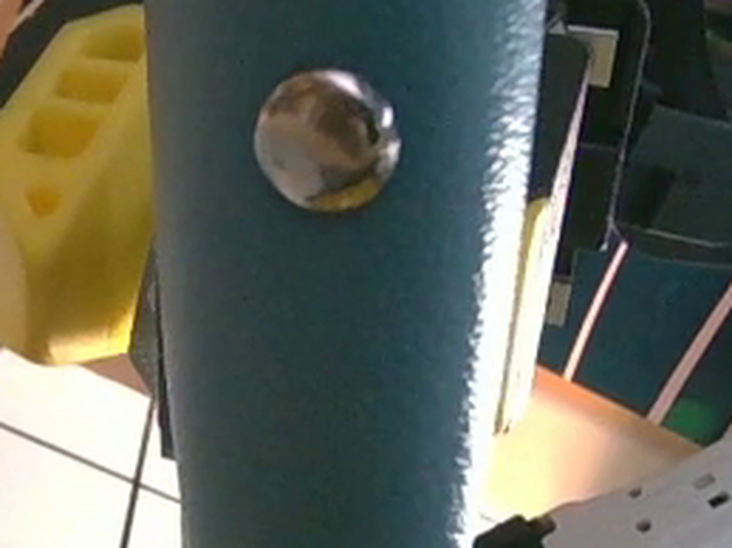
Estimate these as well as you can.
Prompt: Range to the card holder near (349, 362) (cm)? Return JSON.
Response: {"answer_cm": 5.3}

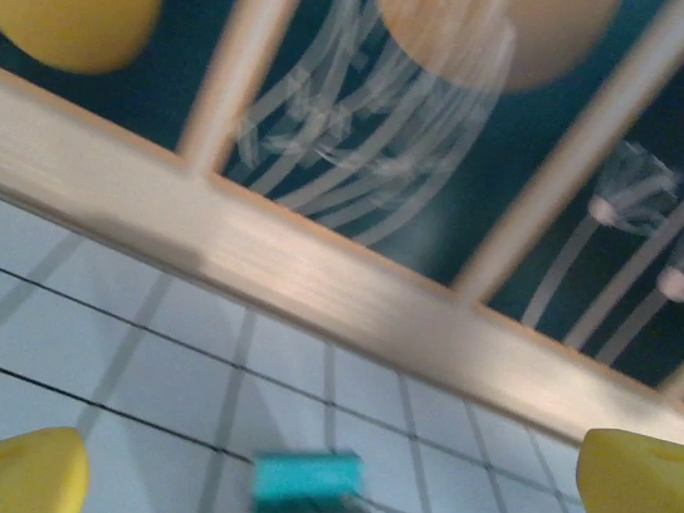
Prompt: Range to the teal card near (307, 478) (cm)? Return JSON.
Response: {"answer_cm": 32.3}

